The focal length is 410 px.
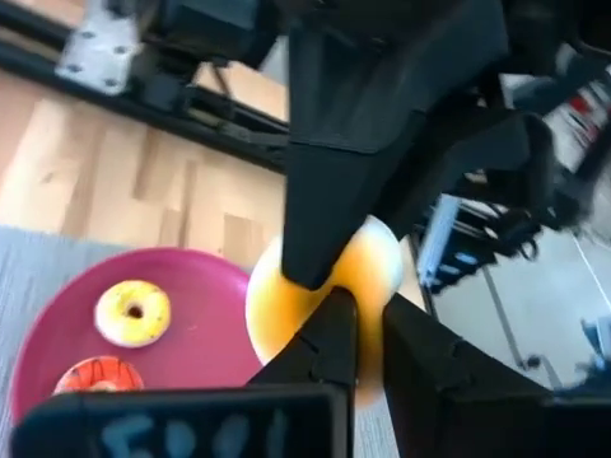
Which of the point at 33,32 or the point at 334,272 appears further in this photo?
the point at 33,32

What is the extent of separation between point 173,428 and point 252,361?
12.38 inches

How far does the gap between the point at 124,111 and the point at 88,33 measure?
0.226ft

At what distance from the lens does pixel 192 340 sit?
1.049 ft

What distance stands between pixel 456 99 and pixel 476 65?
15 millimetres

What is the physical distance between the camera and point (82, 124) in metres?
0.38

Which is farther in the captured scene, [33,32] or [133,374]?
[33,32]

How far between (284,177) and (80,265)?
240mm

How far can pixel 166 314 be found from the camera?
12.01 inches

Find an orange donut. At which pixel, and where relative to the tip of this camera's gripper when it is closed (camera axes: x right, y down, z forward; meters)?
(101, 374), offset (-0.143, 0.070, 0.152)

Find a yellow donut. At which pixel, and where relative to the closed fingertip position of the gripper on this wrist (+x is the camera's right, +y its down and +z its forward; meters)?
[131,312], offset (-0.139, 0.038, 0.188)

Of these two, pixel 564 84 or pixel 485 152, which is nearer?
pixel 485 152

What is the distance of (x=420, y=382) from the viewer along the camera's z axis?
67 millimetres

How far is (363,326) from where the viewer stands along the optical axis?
0.09m

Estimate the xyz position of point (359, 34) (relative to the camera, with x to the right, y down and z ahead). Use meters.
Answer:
(0.013, -0.046, 0.097)

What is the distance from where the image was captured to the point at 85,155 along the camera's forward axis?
0.36 meters

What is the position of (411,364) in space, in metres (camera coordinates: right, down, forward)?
(0.019, 0.024, 0.071)

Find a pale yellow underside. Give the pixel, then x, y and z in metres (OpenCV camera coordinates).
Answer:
(363,270), at (0.014, 0.010, 0.096)

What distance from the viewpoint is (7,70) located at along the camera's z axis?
36.7 cm

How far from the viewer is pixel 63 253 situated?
0.31 metres
